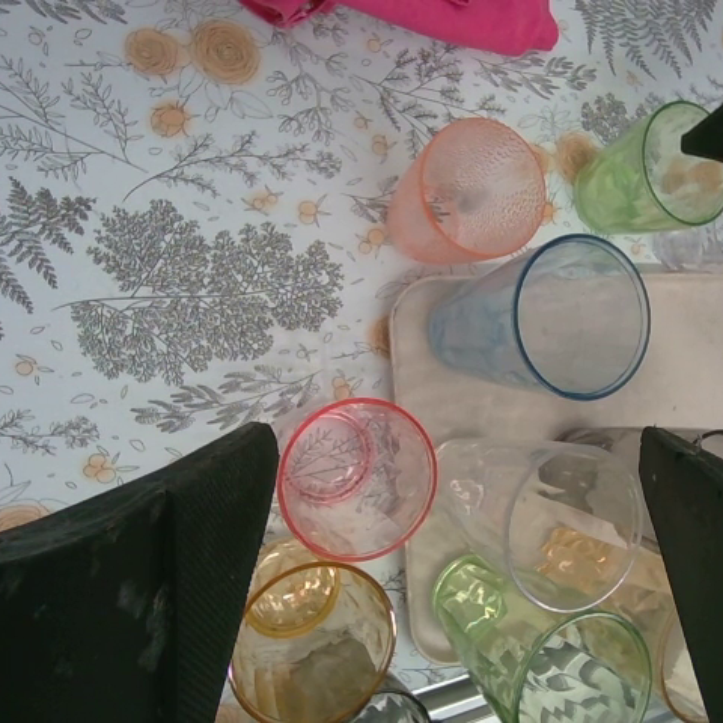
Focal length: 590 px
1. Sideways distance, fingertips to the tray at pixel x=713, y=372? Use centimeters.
22.7 cm to the right or so.
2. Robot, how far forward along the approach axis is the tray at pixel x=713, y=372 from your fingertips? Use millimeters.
Around 248 mm to go.
